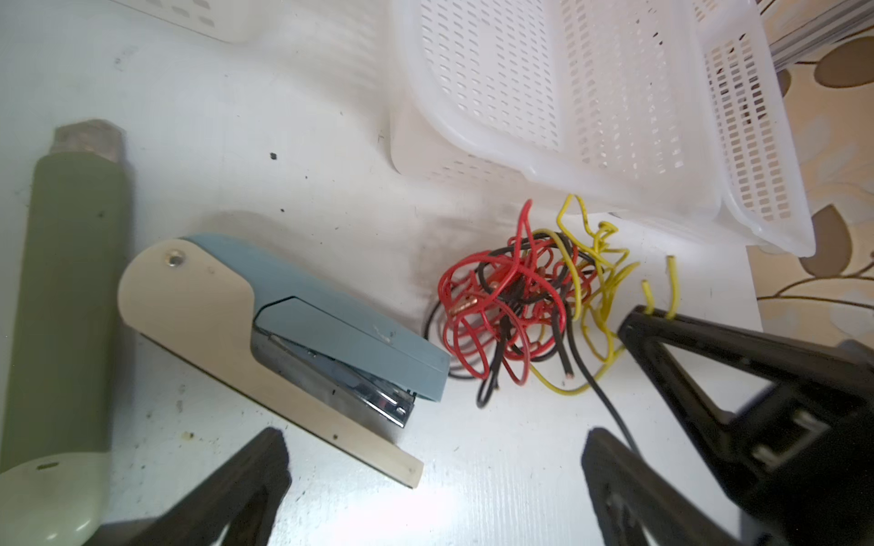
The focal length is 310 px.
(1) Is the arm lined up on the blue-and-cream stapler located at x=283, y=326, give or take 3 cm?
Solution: No.
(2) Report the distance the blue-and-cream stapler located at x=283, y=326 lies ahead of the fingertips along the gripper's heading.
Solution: About 5.3 cm.
